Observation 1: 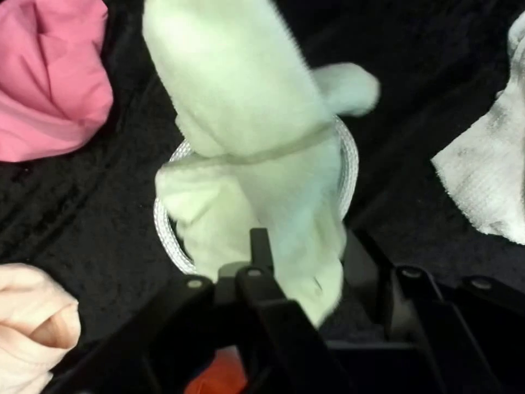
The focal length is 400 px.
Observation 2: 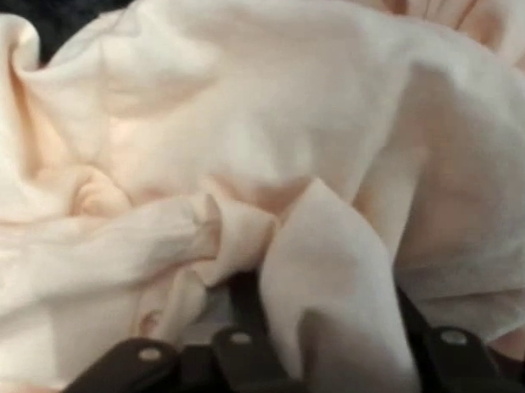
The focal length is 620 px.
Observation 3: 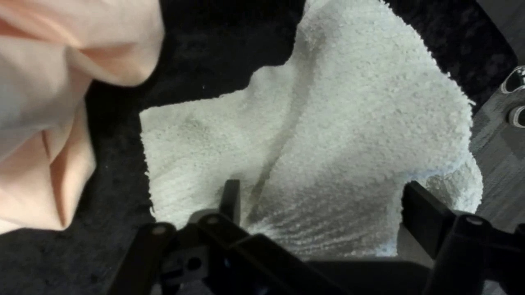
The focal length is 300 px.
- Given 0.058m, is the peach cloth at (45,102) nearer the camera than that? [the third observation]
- no
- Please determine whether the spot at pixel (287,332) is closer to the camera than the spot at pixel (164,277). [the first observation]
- yes
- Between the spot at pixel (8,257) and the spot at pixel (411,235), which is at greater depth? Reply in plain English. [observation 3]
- Of the two, the spot at pixel (8,257) and the spot at pixel (411,235), the farther is the spot at pixel (8,257).
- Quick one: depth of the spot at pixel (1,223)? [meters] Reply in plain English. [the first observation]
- The range from the camera to the spot at pixel (1,223) is 0.346m.
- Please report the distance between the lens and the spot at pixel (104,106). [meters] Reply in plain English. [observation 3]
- As far as I can tell, the spot at pixel (104,106) is 0.173m from the camera.
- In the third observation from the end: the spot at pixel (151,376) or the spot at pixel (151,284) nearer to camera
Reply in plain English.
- Of the spot at pixel (151,376) and the spot at pixel (151,284), the lower depth value goes to the spot at pixel (151,376).
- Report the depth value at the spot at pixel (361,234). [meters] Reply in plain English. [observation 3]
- The spot at pixel (361,234) sits 0.150m from the camera.
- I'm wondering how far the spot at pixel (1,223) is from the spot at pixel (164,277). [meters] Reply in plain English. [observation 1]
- The distance of the spot at pixel (164,277) from the spot at pixel (1,223) is about 0.154m.
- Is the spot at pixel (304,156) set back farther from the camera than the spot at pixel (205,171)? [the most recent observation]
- no
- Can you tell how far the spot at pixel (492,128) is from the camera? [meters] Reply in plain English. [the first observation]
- The spot at pixel (492,128) is at a depth of 0.374m.
